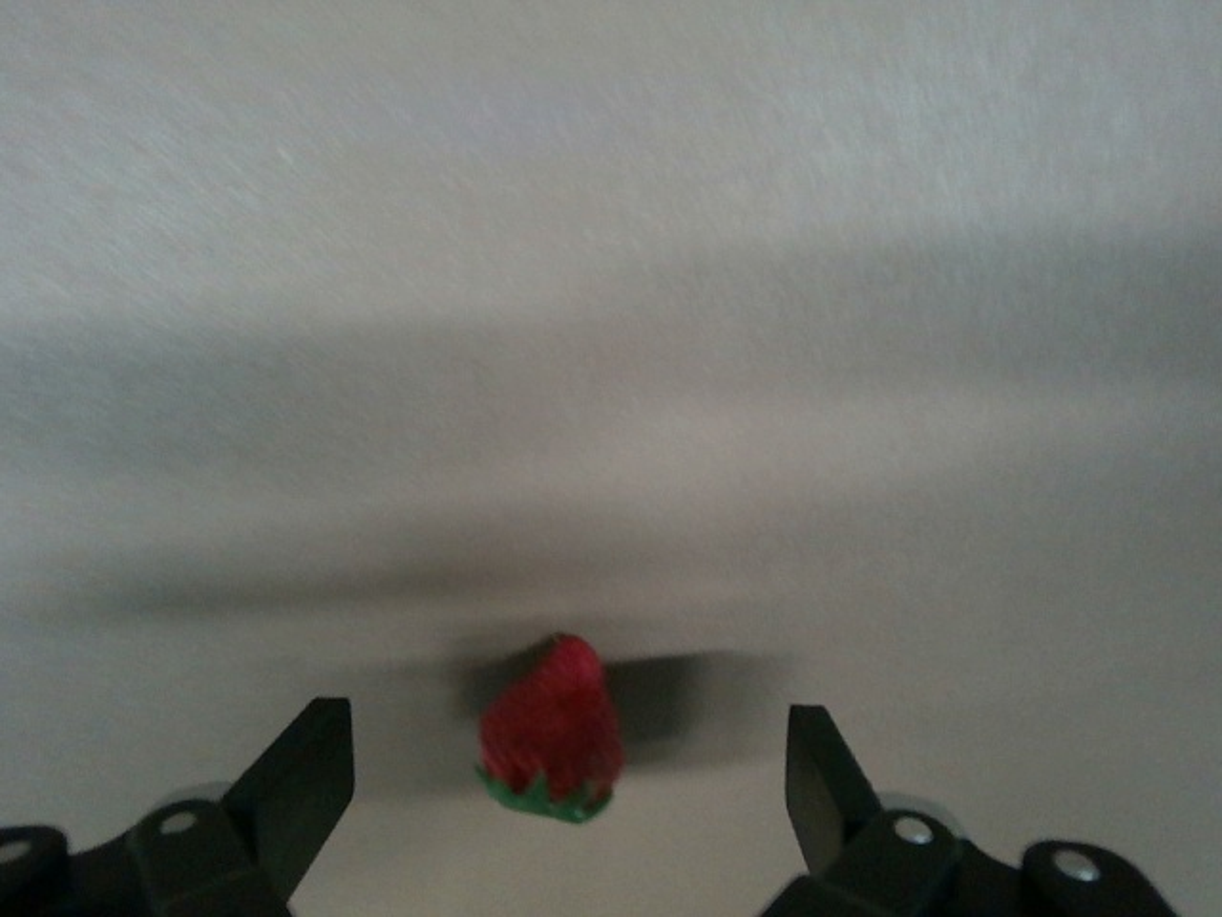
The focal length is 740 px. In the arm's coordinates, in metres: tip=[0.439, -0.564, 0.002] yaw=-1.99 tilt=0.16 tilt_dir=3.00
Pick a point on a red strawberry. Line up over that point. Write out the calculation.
Red strawberry: at (548, 734)
Spot straight below the gripper: (570, 746)
Gap right in the image ≈ -0.004 m
Gap up in the image ≈ 0.009 m
Image right, in the arm's axes = (cos(yaw), sin(yaw)) = (cos(-1.99), sin(-1.99)) = (-0.407, -0.913)
Image up, in the arm's axes = (-sin(yaw), cos(yaw)) = (0.913, -0.407)
Move = gap right * image right + gap up * image up = -0.004 * (-0.407, -0.913) + 0.009 * (0.913, -0.407) = (0.010, 0.000) m
Goal = tip + move = (0.439, -0.564) + (0.010, 0.000) = (0.449, -0.564) m
Distance to move = sqrt(0.010^2 + 0.000^2) = 0.010 m
Lined up already (within 0.02 m)? 0.010 < 0.02, so yes
